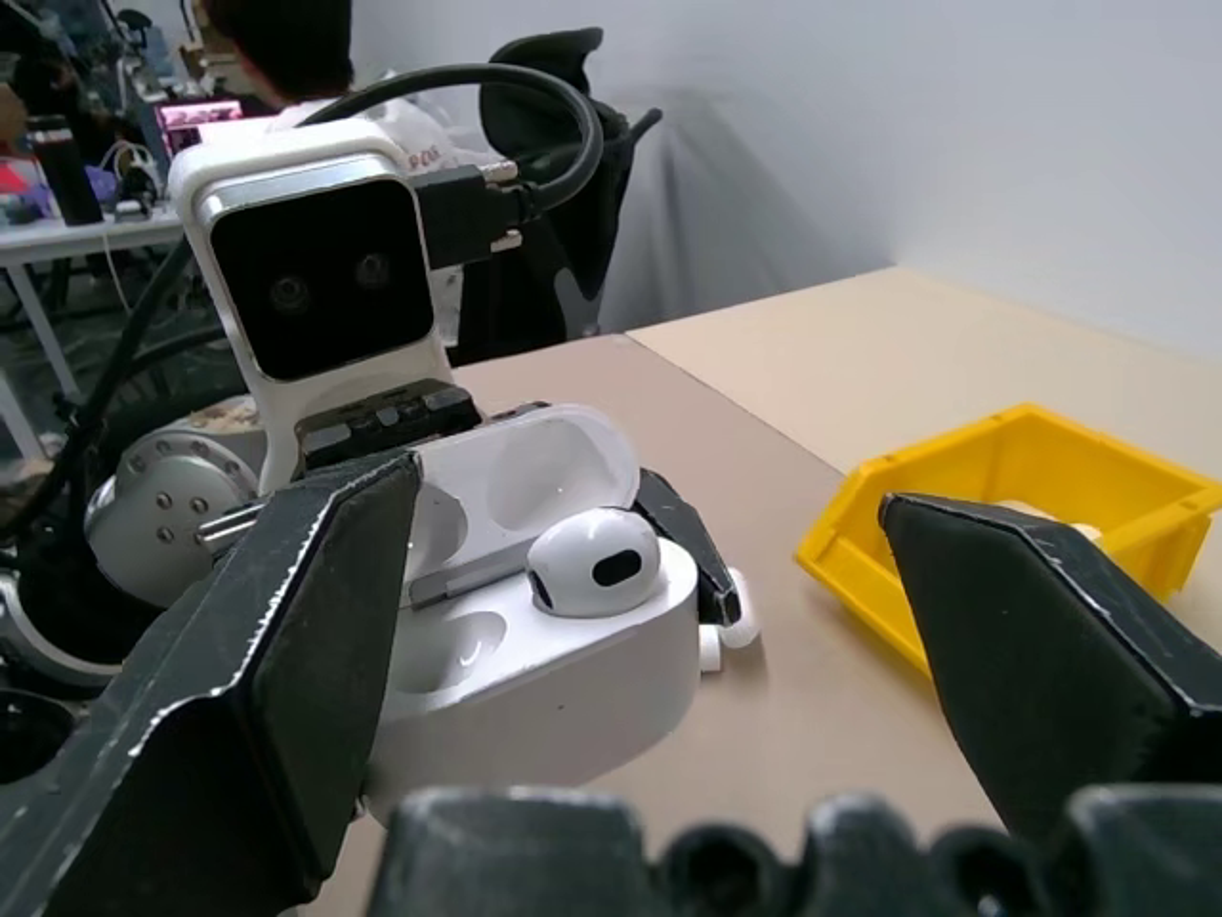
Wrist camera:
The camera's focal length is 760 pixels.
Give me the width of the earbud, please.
1.9 centimetres
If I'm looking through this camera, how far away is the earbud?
10.7 centimetres
